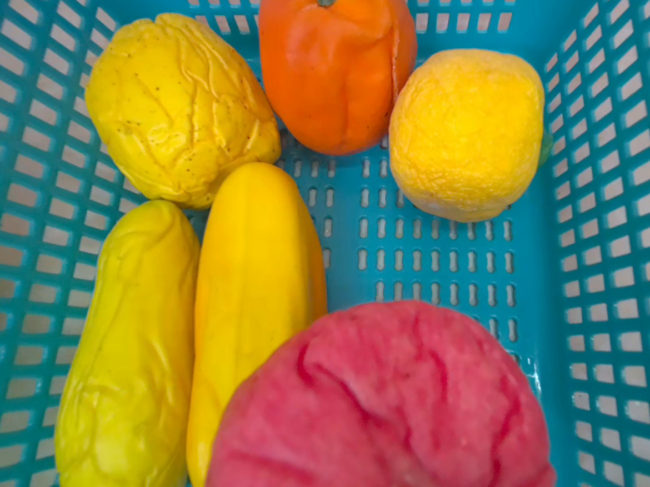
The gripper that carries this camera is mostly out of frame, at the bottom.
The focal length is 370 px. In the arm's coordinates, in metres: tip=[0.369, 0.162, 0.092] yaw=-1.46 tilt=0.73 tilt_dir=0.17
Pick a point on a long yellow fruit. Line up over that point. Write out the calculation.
Long yellow fruit: pixel (124, 405)
Going straight down, the gripper lands at: (376, 467)
Offset right in the picture ≈ -0.088 m
Offset up in the picture ≈ 0.011 m
Picture right, in the arm's axes = (cos(yaw), sin(yaw)) = (cos(-1.46), sin(-1.46)) = (0.111, -0.994)
Picture up, in the arm's axes = (-sin(yaw), cos(yaw)) = (0.994, 0.111)
Move = offset right * picture right + offset up * picture up = -0.088 * (0.111, -0.994) + 0.011 * (0.994, 0.111) = (0.001, 0.089) m
Target = tip + move = (0.369, 0.162) + (0.001, 0.089) = (0.370, 0.251) m
Length of the move = sqrt(0.001^2 + 0.089^2) = 0.089 m
Already lined up (within 0.02 m)? 0.089 >= 0.02, so no
